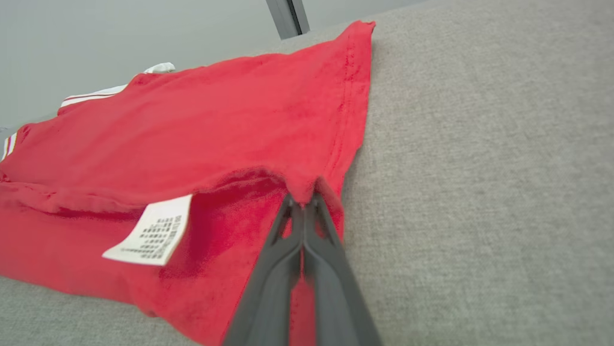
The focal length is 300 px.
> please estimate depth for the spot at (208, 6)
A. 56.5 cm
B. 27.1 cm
A.
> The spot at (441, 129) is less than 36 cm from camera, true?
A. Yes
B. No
A.
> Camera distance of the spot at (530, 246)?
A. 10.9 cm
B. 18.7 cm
A.
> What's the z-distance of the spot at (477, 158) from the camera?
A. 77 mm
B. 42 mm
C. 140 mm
C.
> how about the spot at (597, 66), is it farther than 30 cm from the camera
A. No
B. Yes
A.
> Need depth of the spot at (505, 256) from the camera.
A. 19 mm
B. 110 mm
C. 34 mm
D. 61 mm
B.
